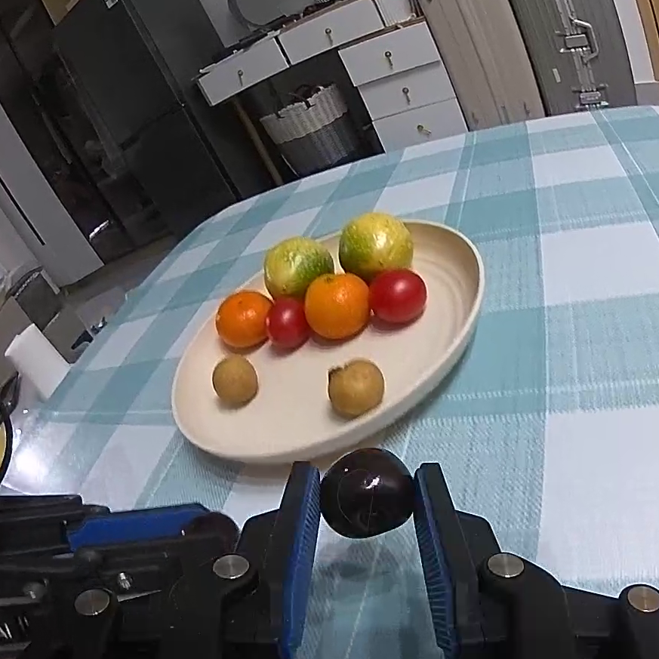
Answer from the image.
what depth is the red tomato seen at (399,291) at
227 millimeters
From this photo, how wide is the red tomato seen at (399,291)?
28 millimeters
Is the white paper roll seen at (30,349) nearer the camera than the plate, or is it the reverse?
the plate
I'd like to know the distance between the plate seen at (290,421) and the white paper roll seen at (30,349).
560 millimeters
